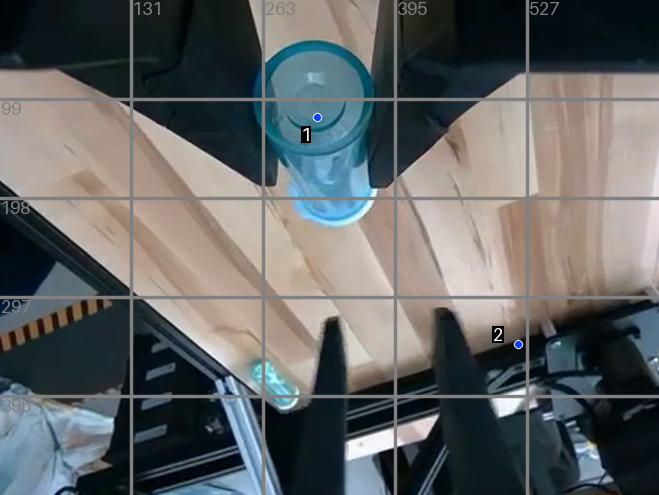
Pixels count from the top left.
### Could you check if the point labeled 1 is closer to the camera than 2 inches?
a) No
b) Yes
a

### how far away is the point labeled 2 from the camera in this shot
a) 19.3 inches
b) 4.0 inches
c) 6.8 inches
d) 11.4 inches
a

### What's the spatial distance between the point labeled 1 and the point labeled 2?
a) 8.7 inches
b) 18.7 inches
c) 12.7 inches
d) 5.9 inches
b

